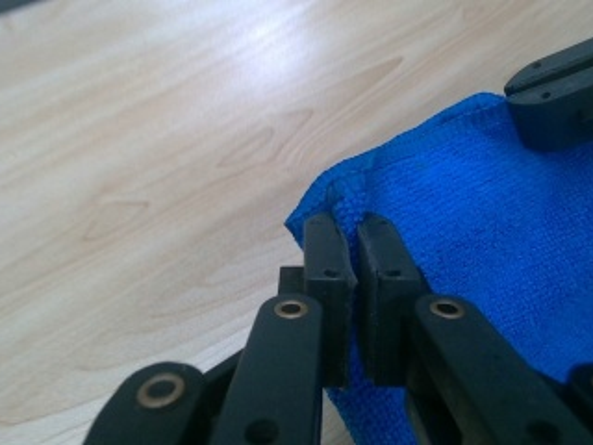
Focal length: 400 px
Q1. How much distance separates the camera from the cloth seen at [512, 223]?
a. 53.4 centimeters b. 11.8 centimeters c. 25.1 centimeters
A1. b

Q2. how far away is the point at [4, 160] from the camera in this shot
a. 81.4 centimeters b. 20.2 centimeters c. 40.6 centimeters
A2. b

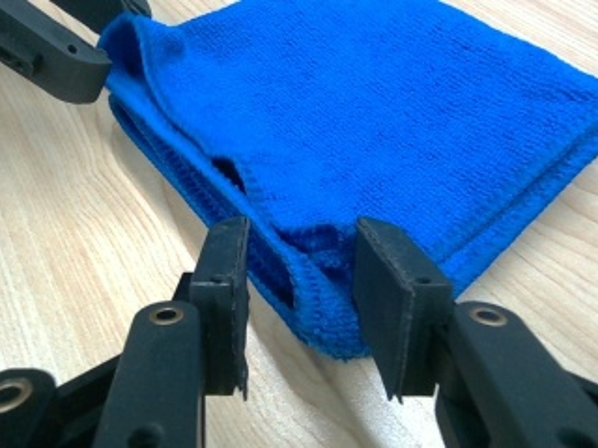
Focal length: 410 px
Q3. How much distance separates the camera from the cloth seen at [393, 103]?
a. 16.0 centimeters b. 9.0 centimeters
A3. a

Q4. how far away is the point at [208, 245] from the camera in this shot
a. 8.2 centimeters b. 11.8 centimeters
A4. a

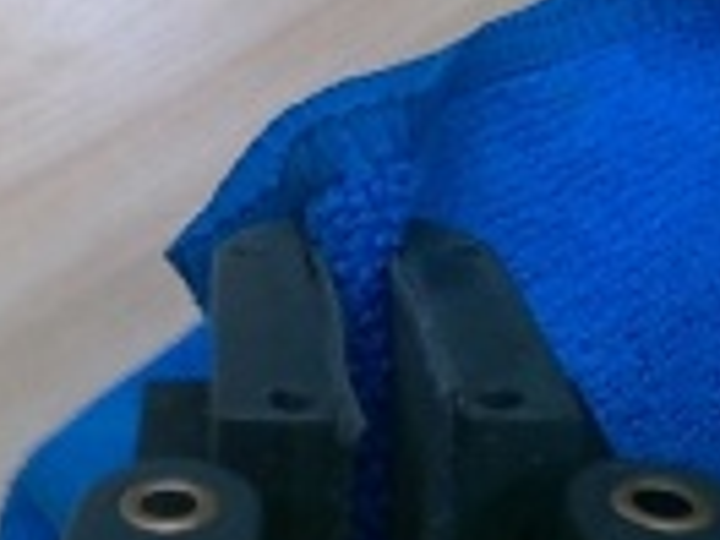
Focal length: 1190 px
Q5. How much distance separates the camera from the blue cloth seen at [706, 171]?
a. 12.1 centimeters b. 6.3 centimeters
A5. a

Q6. how far away is the point at [313, 411] from the camera in this shot
a. 81.4 centimeters b. 17.0 centimeters c. 37.2 centimeters d. 7.8 centimeters
A6. d

